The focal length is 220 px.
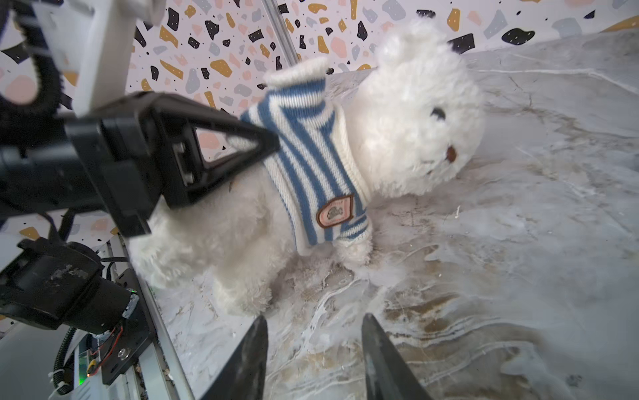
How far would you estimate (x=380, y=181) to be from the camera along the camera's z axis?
198mm

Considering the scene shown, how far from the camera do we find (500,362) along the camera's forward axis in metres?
0.165

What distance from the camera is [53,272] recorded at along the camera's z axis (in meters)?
0.267

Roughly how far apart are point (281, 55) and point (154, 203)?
0.824 m

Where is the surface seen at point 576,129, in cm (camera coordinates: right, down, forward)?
(30.6, -7.4, 26.2)

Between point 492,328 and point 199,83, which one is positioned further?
point 199,83

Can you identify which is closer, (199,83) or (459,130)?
(459,130)

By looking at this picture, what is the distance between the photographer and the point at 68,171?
0.410ft

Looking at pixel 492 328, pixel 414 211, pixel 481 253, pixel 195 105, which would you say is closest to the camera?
pixel 195 105

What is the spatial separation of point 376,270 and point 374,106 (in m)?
0.159

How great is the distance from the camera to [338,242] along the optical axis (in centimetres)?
24.5

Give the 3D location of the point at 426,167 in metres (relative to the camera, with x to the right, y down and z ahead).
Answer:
(0.090, -0.023, 0.181)

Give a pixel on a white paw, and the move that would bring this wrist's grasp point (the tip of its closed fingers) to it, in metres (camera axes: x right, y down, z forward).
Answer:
(356, 254), offset (0.047, 0.009, 0.153)

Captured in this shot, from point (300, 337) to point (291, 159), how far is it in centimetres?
17.2

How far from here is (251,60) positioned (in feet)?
2.415

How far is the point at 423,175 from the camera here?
186 mm

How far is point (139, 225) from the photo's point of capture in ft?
0.425
